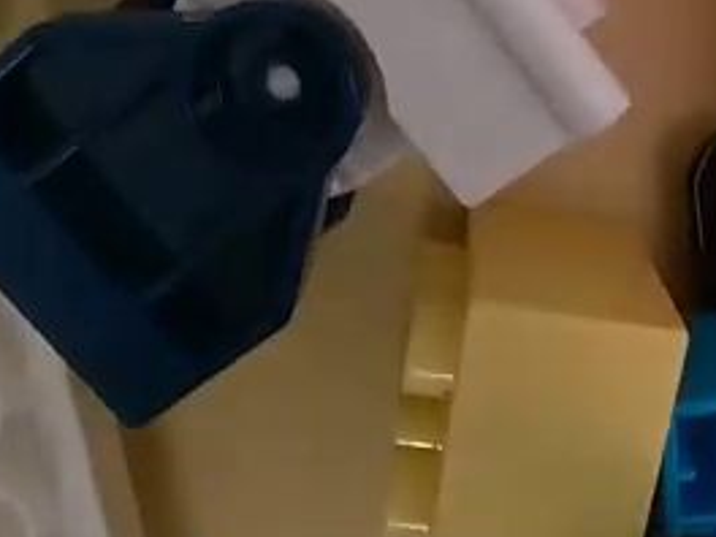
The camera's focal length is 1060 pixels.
For this photo, is the pale yellow sloped brick at (562, 440) or the spot at pixel (58, 478) closer to the camera? -> The pale yellow sloped brick at (562, 440).
I need to know if the spot at pixel (627, 470) is closer than 4.1 cm to the camera. (yes/no) -> No.
What's the range from the camera to the spot at pixel (74, 470)? -> 12.9 cm.
Let me check the distance from the spot at pixel (627, 470) to the spot at pixel (74, 470). -> 6.6 cm.
What's the camera depth reading for the spot at pixel (641, 117)? -> 12.1 cm.
